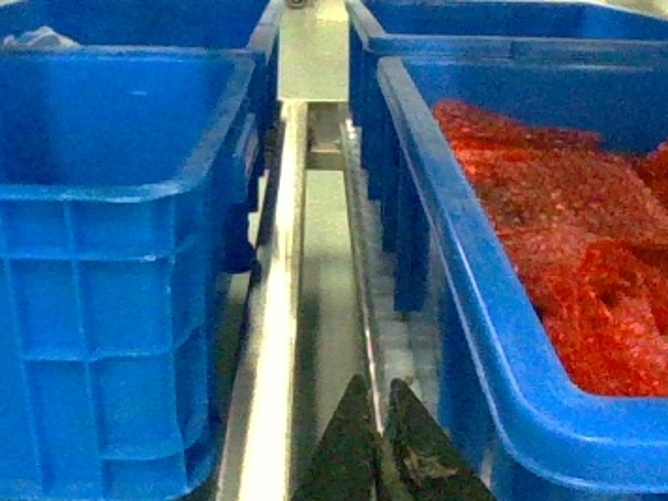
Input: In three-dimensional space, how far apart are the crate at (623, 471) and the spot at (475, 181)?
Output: About 38.5 cm
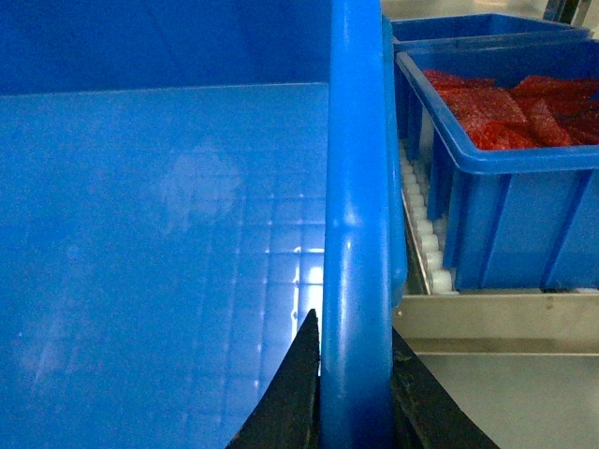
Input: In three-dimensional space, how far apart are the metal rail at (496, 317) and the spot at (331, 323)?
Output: About 39.1 cm
